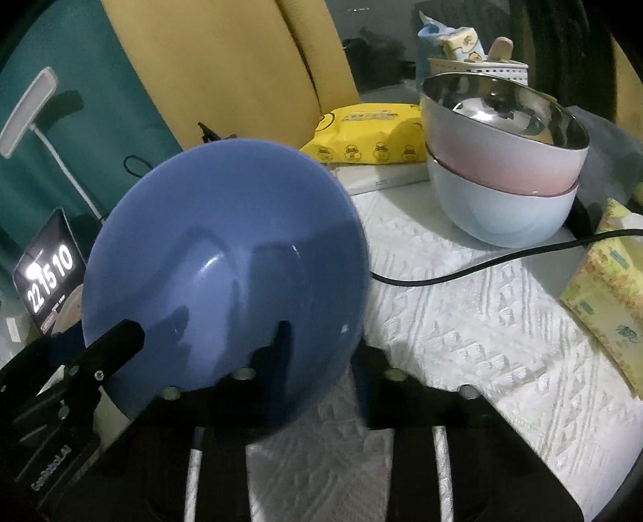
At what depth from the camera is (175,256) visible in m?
0.163

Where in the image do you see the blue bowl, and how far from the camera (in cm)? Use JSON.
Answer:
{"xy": [225, 261], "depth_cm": 17.9}

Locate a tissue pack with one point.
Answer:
(607,293)

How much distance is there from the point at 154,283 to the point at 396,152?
235 mm

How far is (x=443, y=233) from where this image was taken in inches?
6.92

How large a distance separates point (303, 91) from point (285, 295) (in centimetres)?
23.4

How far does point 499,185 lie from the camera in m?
0.096

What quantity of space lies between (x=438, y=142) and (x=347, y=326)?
113 mm

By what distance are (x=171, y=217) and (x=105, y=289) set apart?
0.069m

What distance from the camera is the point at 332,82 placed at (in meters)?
0.231

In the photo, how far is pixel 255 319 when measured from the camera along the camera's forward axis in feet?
0.520

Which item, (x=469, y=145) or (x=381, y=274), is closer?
(x=469, y=145)

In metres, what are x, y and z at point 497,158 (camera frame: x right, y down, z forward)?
(0.084, -0.049, 0.087)

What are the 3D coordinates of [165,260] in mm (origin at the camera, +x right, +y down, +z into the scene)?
(-113, -1, 158)

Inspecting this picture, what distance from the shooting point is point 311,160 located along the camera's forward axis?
122mm

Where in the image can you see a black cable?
(482, 265)

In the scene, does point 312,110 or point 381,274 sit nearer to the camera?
point 381,274

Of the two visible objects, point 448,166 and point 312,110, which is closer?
point 448,166

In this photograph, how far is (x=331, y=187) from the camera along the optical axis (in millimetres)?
118

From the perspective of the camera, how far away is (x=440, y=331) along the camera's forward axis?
0.131 metres
